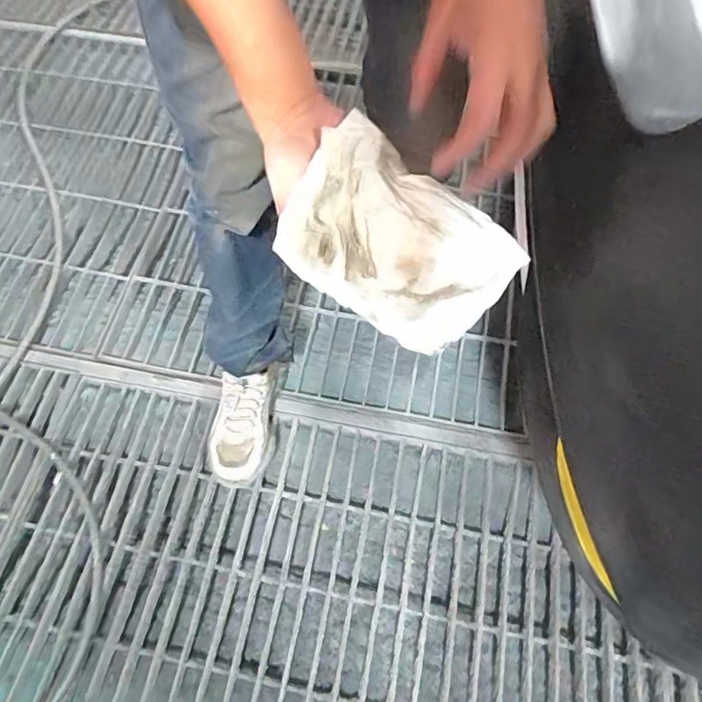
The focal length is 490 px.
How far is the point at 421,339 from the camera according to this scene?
388 millimetres

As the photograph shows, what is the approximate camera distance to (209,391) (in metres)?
0.92

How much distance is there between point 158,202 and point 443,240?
97.7 cm

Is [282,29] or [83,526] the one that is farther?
[83,526]

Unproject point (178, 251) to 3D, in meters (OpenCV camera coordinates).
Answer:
(-0.381, -0.220, 1.084)

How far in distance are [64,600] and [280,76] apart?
839 millimetres

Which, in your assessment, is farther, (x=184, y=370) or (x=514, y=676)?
(x=184, y=370)

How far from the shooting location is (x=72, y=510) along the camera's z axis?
839 millimetres

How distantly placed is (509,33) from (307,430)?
70.3cm

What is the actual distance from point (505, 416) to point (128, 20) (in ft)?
4.62

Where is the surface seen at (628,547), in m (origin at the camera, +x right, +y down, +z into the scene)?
(0.187, 0.132, 0.330)

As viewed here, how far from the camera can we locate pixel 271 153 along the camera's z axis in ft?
1.20

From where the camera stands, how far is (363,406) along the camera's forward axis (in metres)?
0.91

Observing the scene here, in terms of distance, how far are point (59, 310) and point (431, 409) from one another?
0.76 metres

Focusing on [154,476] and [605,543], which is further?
[154,476]

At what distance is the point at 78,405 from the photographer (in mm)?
905

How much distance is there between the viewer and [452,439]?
0.88 metres

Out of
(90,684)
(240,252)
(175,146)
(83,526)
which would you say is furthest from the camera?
(175,146)

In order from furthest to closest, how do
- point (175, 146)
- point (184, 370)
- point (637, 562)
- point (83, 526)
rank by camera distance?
point (175, 146)
point (184, 370)
point (83, 526)
point (637, 562)

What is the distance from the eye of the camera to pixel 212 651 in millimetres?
737

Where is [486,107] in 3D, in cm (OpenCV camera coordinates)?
(8.5, -15.3, 30.8)

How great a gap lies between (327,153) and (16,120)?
120.9cm

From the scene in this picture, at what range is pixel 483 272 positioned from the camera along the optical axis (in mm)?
355
